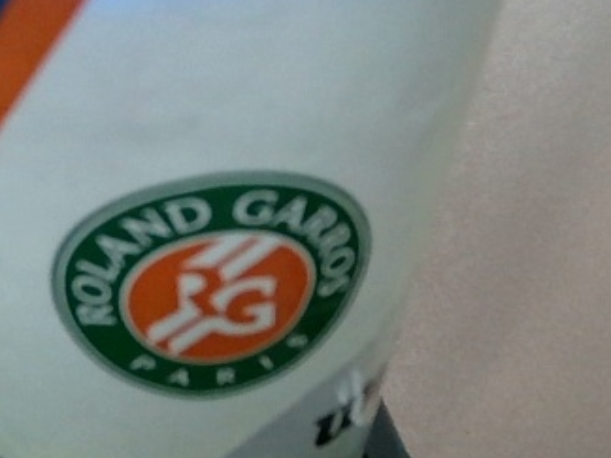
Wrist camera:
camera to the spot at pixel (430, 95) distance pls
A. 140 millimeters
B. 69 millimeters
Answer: B. 69 millimeters
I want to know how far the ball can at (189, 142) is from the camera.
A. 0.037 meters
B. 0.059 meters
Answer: B. 0.059 meters
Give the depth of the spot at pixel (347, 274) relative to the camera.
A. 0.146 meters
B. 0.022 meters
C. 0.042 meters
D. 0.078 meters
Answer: D. 0.078 meters
